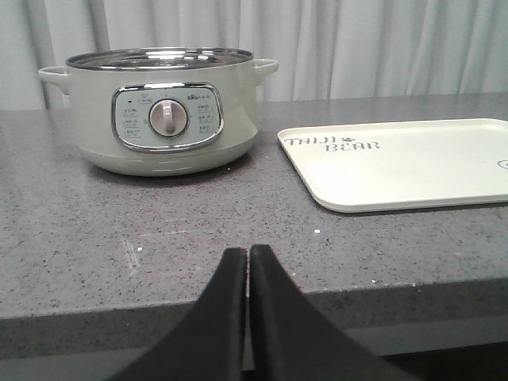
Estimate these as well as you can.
Q1. Looking at the gripper, is the tray off to its left or its right?
A1. right

Q2. Is the steel pot right of the gripper or left of it?
A2. left

Q3. Would the hand remain short of the steel pot following a 8 inches forward move along its axis? Reply YES or NO.
A3. YES

